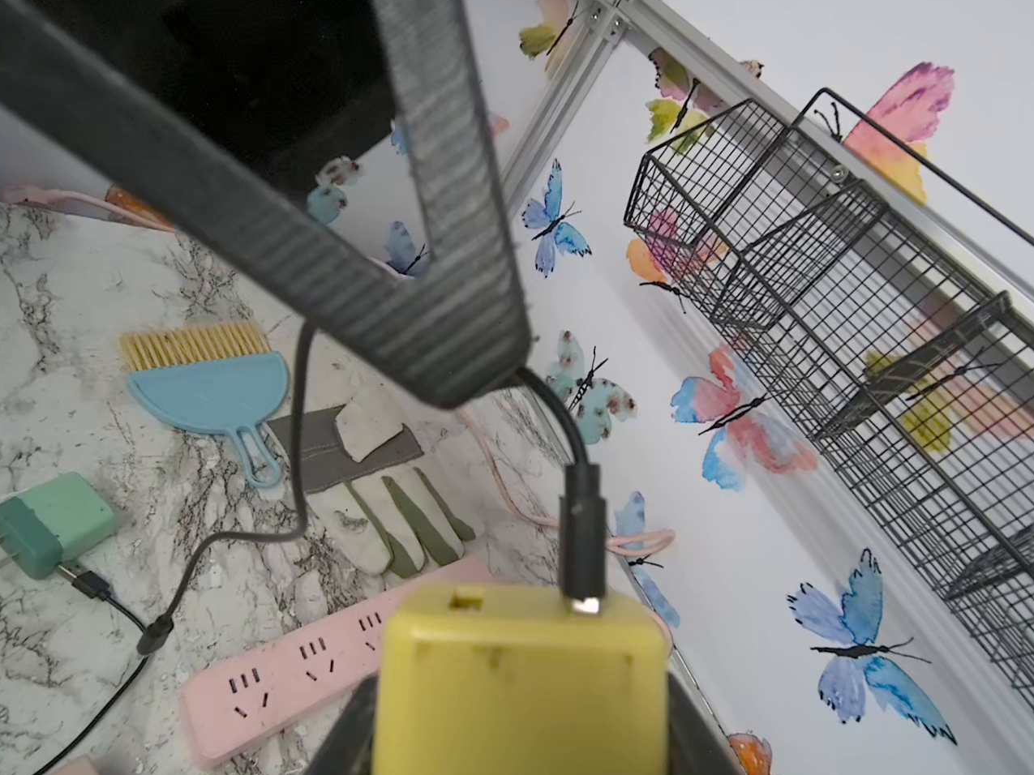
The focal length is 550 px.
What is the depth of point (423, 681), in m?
0.07
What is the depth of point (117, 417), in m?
0.40
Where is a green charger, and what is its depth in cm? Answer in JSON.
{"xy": [53, 522], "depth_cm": 31.0}
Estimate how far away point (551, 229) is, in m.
0.73
